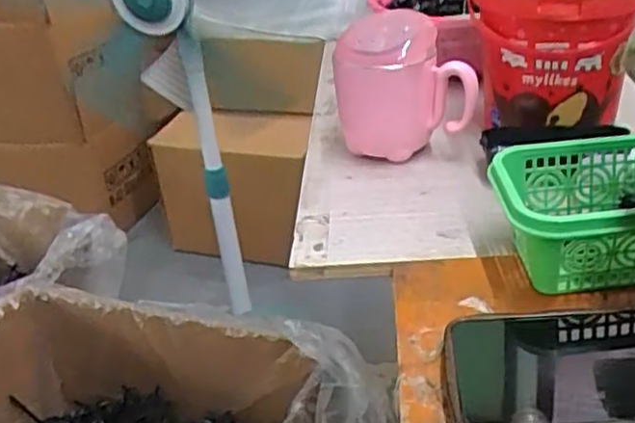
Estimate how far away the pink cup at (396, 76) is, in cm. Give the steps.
Endpoints: (403, 9), (403, 161)
Actual size ≈ 11.8 cm
Size in the image = 161 - 9 = 152 px
Focal length ≈ 700 px
Depth = focal length · actual size / size in the image = 700 · 11.8 / 152 = 54.3 cm
